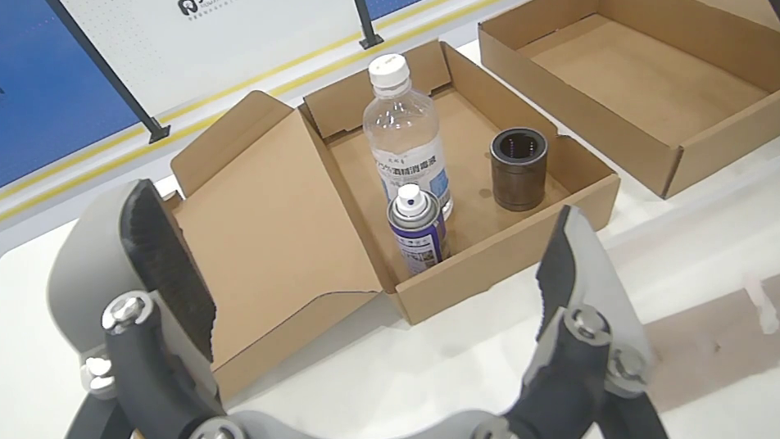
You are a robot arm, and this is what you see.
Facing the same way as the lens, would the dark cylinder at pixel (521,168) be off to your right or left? Right
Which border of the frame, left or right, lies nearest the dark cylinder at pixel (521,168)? Right
